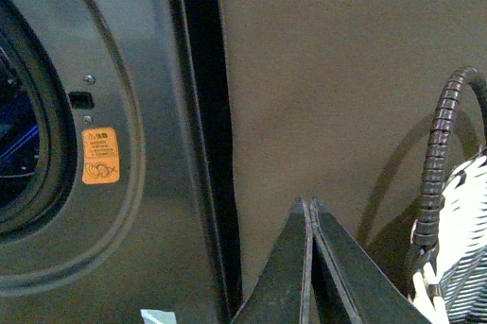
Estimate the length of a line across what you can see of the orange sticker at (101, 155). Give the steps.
True span ≈ 3.1 cm
Edges: (84, 155), (118, 155)
Span in the image = 118 − 84 = 34 px
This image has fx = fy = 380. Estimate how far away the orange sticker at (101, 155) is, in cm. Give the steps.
Depth = focal length × true span ÷ span in the image = 380 × 3.1 ÷ 34 = 34.6 cm
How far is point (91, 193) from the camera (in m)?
0.344
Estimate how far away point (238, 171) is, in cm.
34.4
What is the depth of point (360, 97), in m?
0.290
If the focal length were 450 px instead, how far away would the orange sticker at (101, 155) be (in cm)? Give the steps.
Depth = focal length × true span ÷ span in the image = 450 × 3.1 ÷ 34 = 41.0 cm
